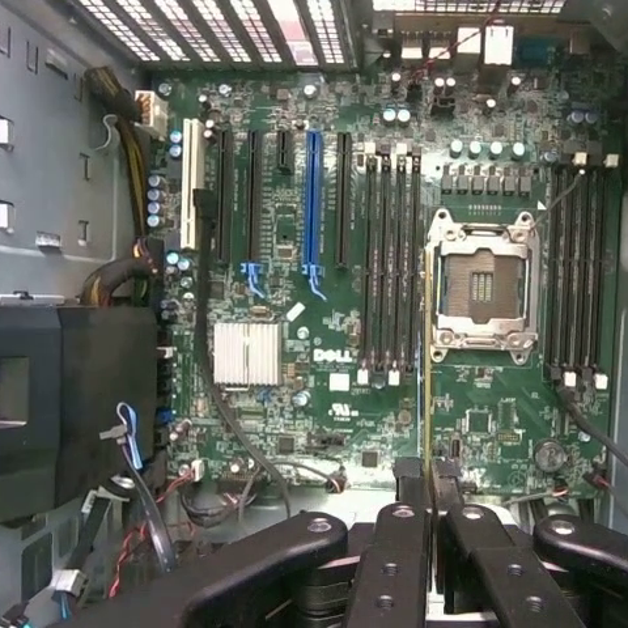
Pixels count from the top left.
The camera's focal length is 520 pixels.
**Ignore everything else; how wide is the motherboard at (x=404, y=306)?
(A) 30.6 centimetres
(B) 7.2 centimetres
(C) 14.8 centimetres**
(A) 30.6 centimetres

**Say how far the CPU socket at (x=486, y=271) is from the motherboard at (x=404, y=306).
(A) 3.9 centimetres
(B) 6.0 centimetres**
(B) 6.0 centimetres

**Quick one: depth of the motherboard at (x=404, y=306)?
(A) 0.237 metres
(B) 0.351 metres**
(B) 0.351 metres

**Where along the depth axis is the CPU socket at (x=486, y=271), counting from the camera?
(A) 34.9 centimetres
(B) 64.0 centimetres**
(A) 34.9 centimetres

